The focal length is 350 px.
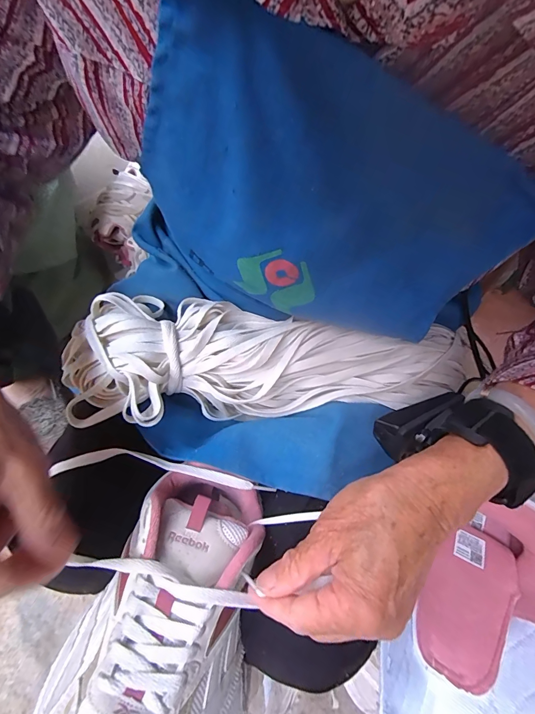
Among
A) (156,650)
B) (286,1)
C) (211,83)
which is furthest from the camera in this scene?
(156,650)

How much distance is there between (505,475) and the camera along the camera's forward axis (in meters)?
0.20

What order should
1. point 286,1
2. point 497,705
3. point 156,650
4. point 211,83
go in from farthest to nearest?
1. point 497,705
2. point 156,650
3. point 211,83
4. point 286,1

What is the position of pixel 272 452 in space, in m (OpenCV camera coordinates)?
(0.004, 0.079, 0.295)

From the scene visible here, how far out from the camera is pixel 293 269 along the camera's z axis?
266 millimetres

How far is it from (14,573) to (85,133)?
12.38 inches

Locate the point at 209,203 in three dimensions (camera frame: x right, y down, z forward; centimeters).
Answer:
(-3.9, -10.5, 24.3)

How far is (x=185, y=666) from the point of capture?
211mm

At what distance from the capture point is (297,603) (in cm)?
19.9

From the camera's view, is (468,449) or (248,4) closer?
(248,4)

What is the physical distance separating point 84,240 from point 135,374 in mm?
701

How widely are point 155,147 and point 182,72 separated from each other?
5.8 centimetres

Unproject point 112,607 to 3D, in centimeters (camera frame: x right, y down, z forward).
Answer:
(-10.2, 16.5, 23.4)

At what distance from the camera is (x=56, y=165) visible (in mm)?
298

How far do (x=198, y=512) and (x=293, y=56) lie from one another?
0.888ft

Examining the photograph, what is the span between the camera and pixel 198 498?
256mm

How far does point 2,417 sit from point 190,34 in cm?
21.5

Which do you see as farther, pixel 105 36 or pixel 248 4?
pixel 105 36

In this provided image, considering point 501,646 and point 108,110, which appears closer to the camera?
point 108,110

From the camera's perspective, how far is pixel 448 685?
0.27m

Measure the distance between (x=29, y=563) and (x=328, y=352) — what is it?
0.24 meters

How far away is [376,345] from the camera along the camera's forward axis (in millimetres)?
307

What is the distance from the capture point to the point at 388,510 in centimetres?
19.1
